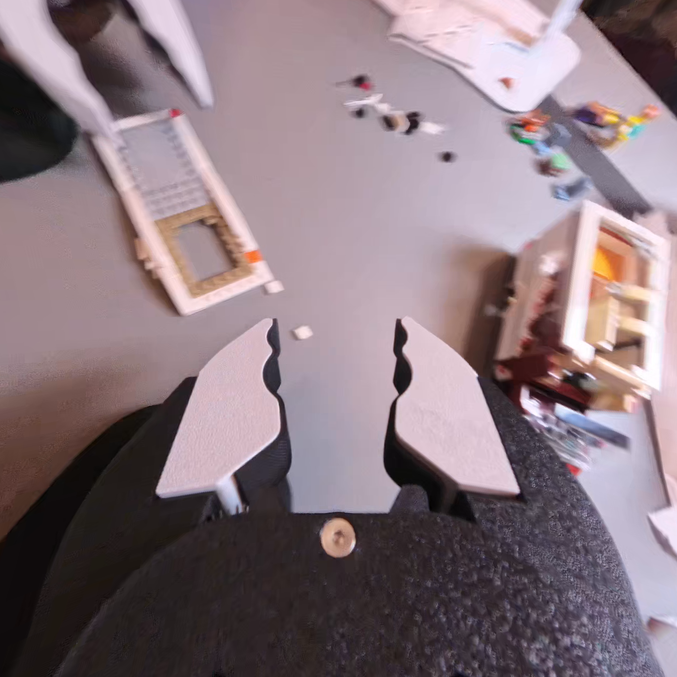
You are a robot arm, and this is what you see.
<question>What distance separates point (455,41) from the camera?
A) 6 inches
B) 12 inches</question>
<answer>B</answer>
<question>What's the camera depth reading for point (543,332)?
A) 3 inches
B) 7 inches
C) 5 inches
D) 2 inches</question>
<answer>B</answer>
<question>From the camera's point of view, is point (106,452) or point (672,90) farther away?
A) point (672,90)
B) point (106,452)</question>
<answer>A</answer>
<question>Which one is farther, camera-wise: point (635,53) or point (321,421)?
A) point (321,421)
B) point (635,53)</question>
<answer>B</answer>
<question>please estimate depth for point (631,523)
A) 12 inches
B) 9 inches</question>
<answer>B</answer>
